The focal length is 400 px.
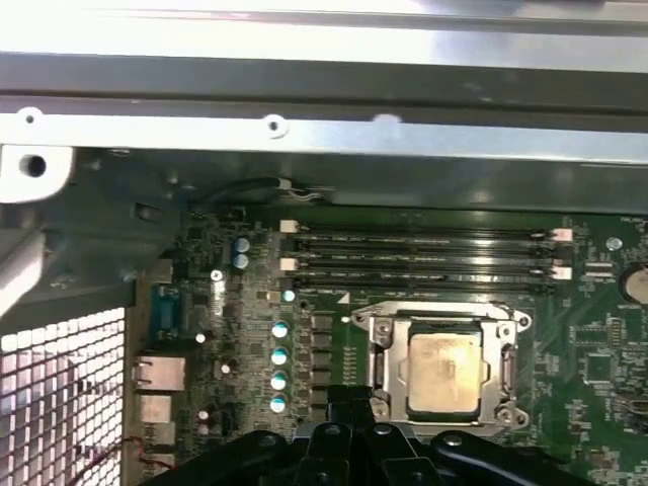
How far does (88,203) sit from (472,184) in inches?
5.62

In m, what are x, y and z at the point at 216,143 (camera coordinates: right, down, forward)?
(-0.021, -0.021, 0.082)

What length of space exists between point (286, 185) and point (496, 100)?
0.12m

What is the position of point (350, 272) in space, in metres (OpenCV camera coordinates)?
(0.017, 0.014, 0.229)

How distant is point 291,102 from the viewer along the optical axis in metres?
0.08

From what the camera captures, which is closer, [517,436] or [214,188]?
[214,188]

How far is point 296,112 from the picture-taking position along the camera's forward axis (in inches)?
3.21

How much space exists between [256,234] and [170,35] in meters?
0.14

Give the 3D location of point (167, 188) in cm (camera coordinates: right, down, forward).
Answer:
(-6.2, -2.4, 16.1)

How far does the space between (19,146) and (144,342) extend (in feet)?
0.48

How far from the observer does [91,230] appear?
0.390 feet

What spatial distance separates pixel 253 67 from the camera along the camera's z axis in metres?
0.08

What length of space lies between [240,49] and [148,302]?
0.549 ft

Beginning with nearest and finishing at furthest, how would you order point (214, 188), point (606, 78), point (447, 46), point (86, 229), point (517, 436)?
point (606, 78) → point (86, 229) → point (214, 188) → point (517, 436) → point (447, 46)

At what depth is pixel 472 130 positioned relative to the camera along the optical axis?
8.1 cm

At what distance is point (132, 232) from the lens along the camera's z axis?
0.14 m

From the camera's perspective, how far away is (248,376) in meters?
0.23

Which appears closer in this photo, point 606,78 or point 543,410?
point 606,78

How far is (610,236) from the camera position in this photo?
9.08 inches

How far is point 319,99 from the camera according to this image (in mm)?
81

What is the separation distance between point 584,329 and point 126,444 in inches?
10.00

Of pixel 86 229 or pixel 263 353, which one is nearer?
pixel 86 229

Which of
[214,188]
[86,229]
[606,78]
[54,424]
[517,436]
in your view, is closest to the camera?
[606,78]
